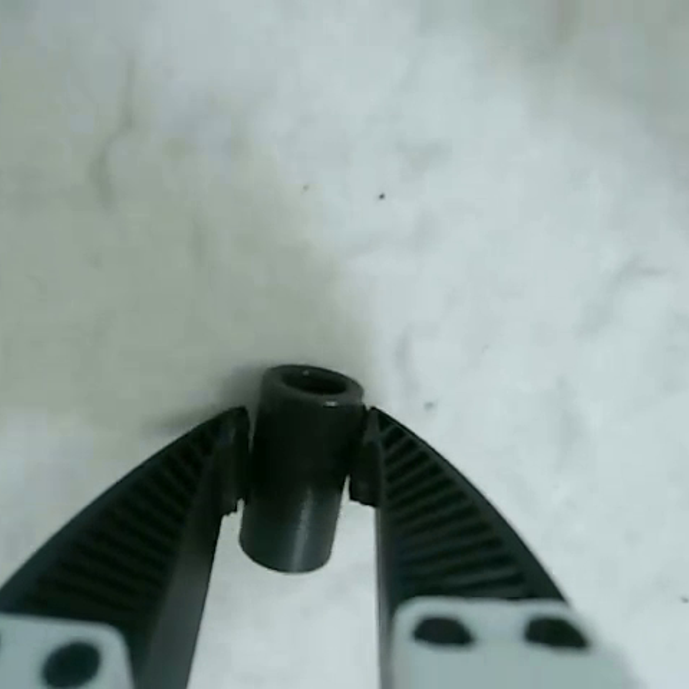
<question>What's the actual width across the black sleeve?</question>
<answer>1.8 cm.</answer>
<question>real length of the black sleeve?</question>
<answer>3.8 cm.</answer>
